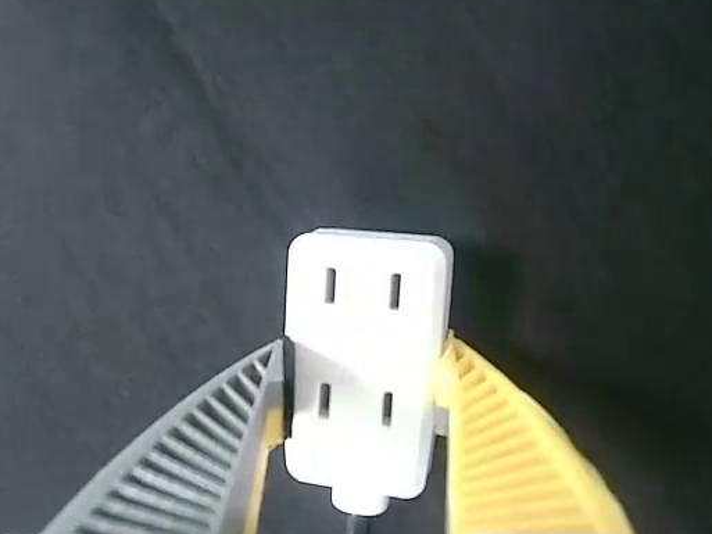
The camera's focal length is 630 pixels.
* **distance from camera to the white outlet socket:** 0.123 m.
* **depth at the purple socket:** Purple socket not found.
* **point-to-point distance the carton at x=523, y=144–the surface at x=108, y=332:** Not found.
